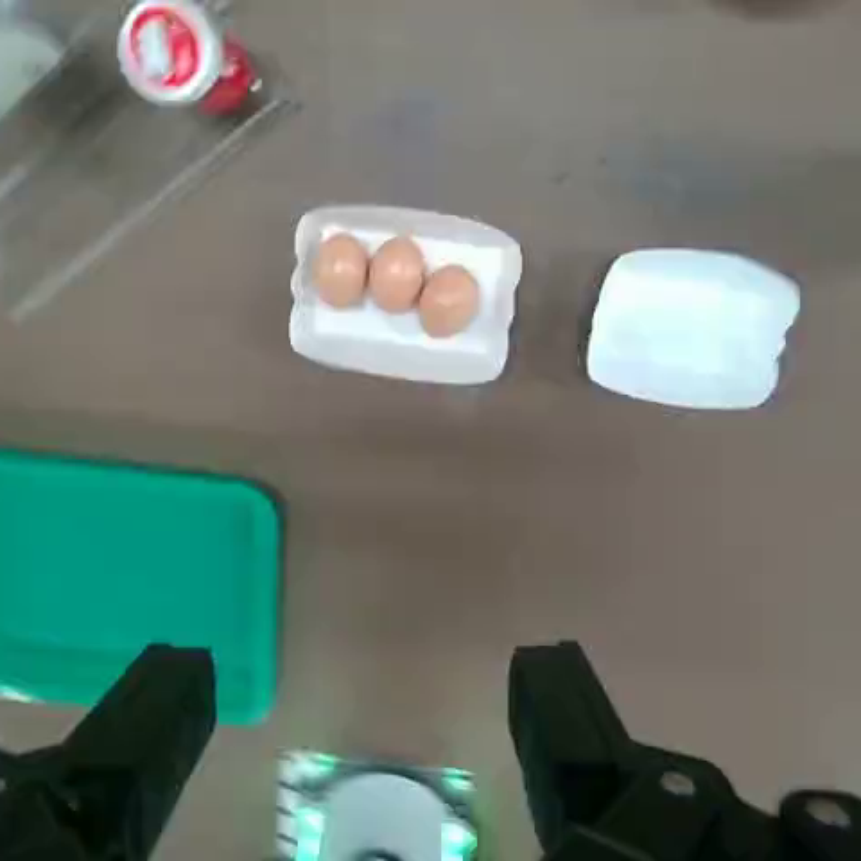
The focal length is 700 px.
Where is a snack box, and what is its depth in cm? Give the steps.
Location: (691, 329)
Endpoints: (593, 306), (784, 347)
Span in pixels = √((784 − 593)² + (347 − 306)²) = 195 px
Actual span ≈ 15.7 cm
Distance = focal length × actual span ÷ span in pixels = 700 × 15.7 ÷ 195 = 56.4 cm
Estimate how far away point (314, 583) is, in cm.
65.9
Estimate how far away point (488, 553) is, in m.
0.64
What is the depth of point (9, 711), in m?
0.74
